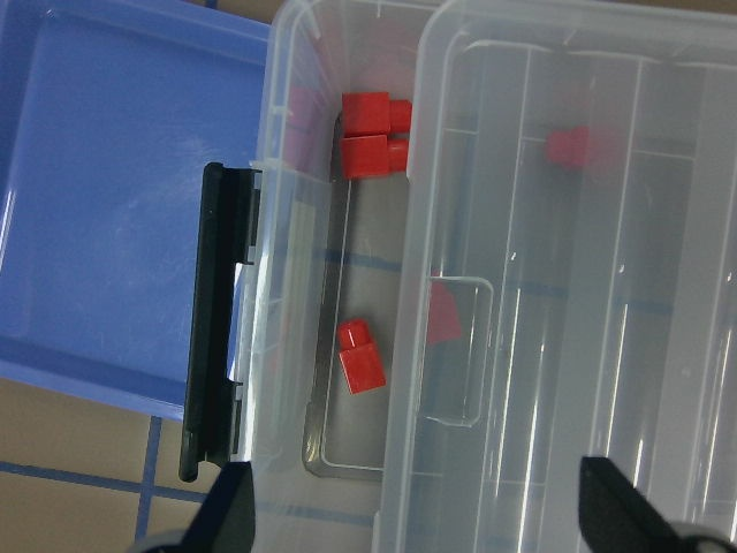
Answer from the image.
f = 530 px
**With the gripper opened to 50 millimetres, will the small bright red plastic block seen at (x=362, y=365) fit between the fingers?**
yes

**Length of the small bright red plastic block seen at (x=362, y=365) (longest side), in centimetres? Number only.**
5.8

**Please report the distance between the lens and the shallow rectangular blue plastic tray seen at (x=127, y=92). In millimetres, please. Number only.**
446

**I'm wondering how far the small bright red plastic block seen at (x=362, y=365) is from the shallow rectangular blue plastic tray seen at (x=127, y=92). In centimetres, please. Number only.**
30.0

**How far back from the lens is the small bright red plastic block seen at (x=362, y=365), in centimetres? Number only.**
43.1

